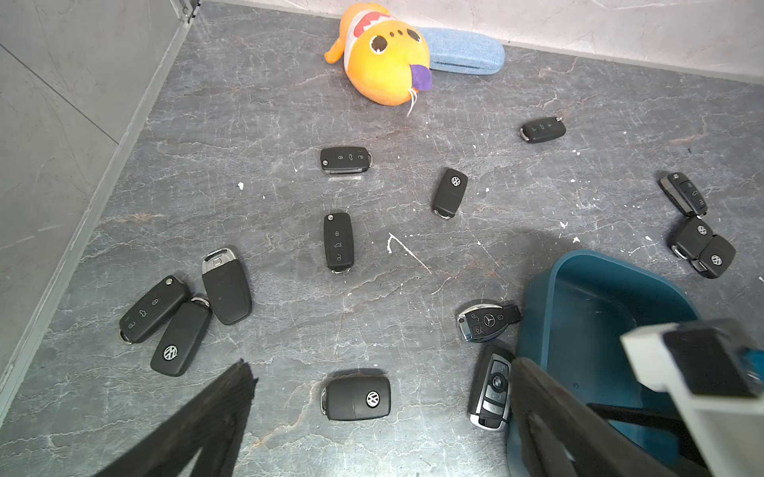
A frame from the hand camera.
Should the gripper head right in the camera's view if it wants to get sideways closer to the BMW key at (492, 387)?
Yes.

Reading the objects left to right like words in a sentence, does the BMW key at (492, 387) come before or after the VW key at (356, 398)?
After.

